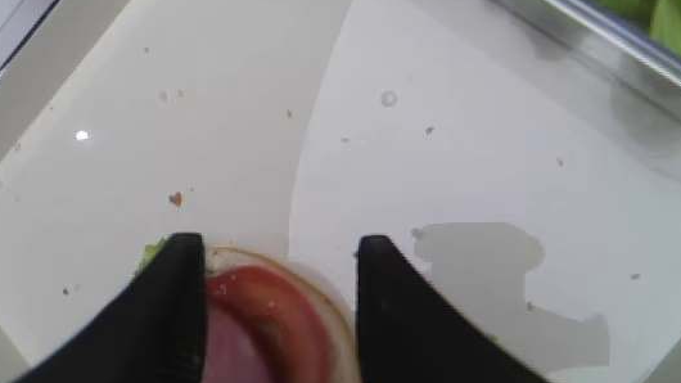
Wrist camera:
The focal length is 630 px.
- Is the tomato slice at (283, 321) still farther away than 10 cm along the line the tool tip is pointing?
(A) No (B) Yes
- A
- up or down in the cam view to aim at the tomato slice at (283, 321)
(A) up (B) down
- B
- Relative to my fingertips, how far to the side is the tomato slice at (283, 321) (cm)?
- right by 0.1 cm
